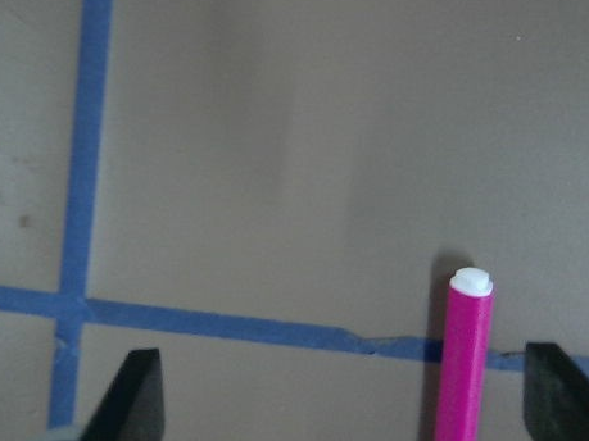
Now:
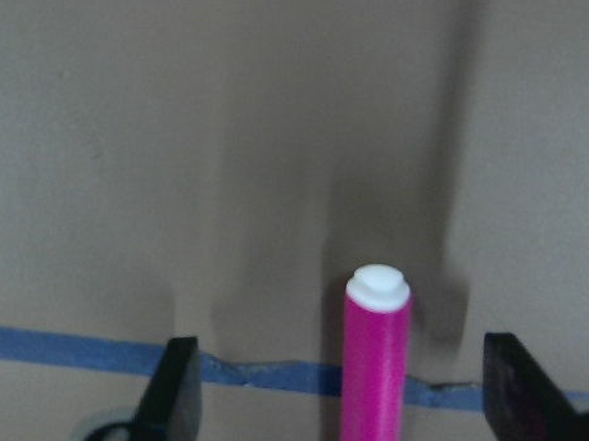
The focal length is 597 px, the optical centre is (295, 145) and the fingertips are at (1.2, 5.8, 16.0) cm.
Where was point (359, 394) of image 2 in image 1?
[455, 362]
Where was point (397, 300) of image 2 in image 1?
[486, 290]
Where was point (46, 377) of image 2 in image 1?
[237, 349]
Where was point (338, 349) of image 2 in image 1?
[440, 325]
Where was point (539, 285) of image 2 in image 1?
[574, 281]
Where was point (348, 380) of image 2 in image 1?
[447, 351]
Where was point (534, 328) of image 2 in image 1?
[571, 312]
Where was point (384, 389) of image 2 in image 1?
[474, 358]
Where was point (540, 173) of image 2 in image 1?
[575, 206]
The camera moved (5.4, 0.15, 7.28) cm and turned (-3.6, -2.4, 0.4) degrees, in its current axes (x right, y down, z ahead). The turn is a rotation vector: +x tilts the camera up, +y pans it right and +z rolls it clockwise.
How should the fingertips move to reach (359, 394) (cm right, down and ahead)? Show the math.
Match in image 1: (455, 362)
Lens distortion: small
With the camera's turn undone = (455, 362) rotated by (3.6, 2.4, -0.4) degrees = (480, 322)
Parallax in x = 480 - 359 = 121 px
Pixels from centre = 480 - 295 = 185 px
Depth = (focal length · move right - pixels from centre · move ahead) / parallax = (597 · 5.4 - 185 · 7.28) / 121 = (3223.8 - 1346.8) / 121 = 1877 / 121 = 15.5 cm
Right of the camera = (x - centre x) · depth / focal length = (359 - 295) · 15.5 / 597 = 1.7 cm
Down from the camera = (y - centre y) · depth / focal length = (394 - 145) · 15.5 / 597 = 6.5 cm
From the fingertips = (right, down, depth) - fingertips = (1.7, 6.5, 15.5) - (1.2, 5.8, 16.0) = (0.5, 0.7, -0.5) cm
Between the fingers? yes
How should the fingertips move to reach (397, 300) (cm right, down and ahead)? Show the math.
Match in image 1: (486, 290)
Lens distortion: small
With the camera's turn undone = (486, 290) rotated by (3.6, 2.4, -0.4) degrees = (512, 251)
Parallax in x = 512 - 397 = 115 px
Pixels from centre = 512 - 295 = 217 px
Depth = (focal length · move right - pixels from centre · move ahead) / parallax = (597 · 5.4 - 217 · 7.28) / 115 = (3223.8 - 1579.76) / 115 = 1644.04 / 115 = 14.3 cm
Right of the camera = (x - centre x) · depth / focal length = (397 - 295) · 14.3 / 597 = 2.4 cm
Down from the camera = (y - centre y) · depth / focal length = (300 - 145) · 14.3 / 597 = 3.7 cm
From the fingertips = (right, down, depth) - fingertips = (2.4, 3.7, 14.3) - (1.2, 5.8, 16.0) = (1.2, -2.1, -1.7) cm
Between the fingers? no
